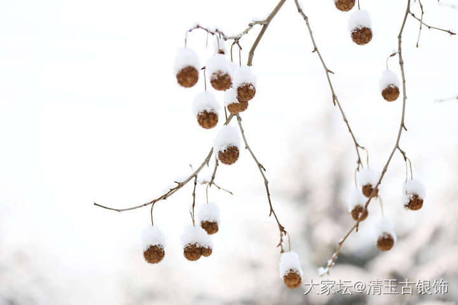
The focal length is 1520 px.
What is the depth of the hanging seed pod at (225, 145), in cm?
206.8
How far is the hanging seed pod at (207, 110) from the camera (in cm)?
203.8
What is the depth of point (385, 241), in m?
2.209
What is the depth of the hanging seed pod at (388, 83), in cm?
218.4
